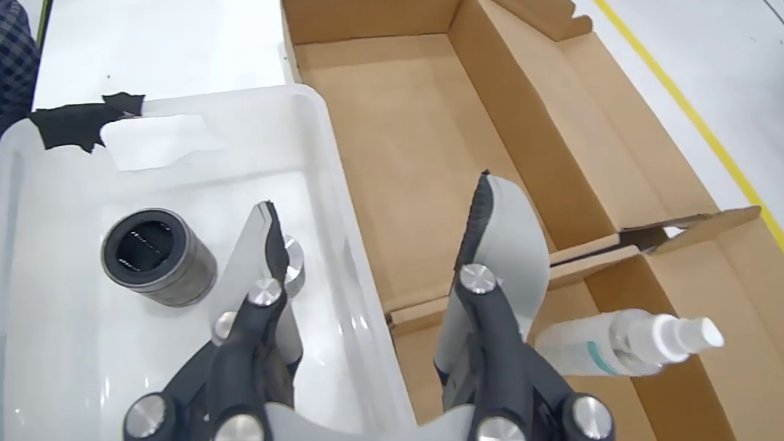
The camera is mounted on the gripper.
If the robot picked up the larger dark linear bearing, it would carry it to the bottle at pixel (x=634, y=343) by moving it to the right in the frame.
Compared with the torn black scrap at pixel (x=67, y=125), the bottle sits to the right in the photo.
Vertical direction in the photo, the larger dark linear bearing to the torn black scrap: up.
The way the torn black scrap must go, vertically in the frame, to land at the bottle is down.
